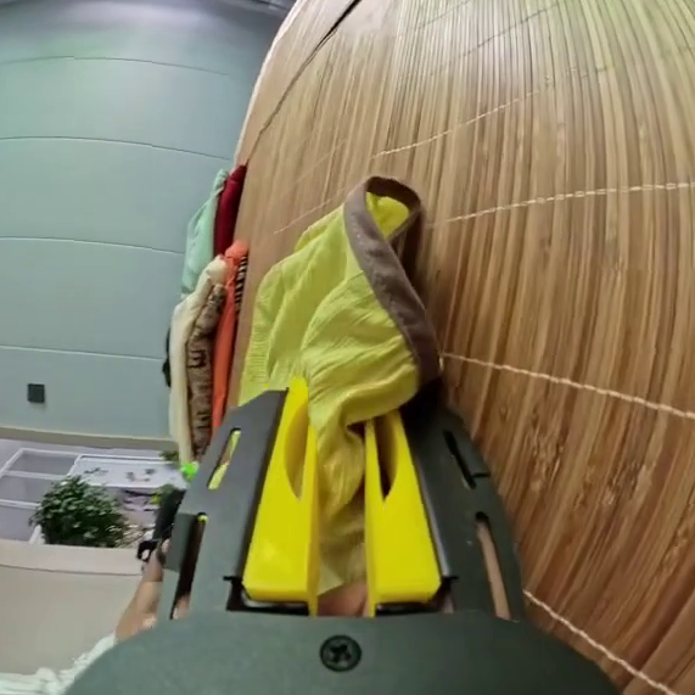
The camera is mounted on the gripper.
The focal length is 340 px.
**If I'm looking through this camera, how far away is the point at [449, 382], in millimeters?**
134mm

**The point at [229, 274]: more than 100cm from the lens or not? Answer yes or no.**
No

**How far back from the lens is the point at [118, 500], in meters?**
2.315m

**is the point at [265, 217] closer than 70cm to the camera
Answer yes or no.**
Yes

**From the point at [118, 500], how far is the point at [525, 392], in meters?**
3.247m

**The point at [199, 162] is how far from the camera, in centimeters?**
162.8cm

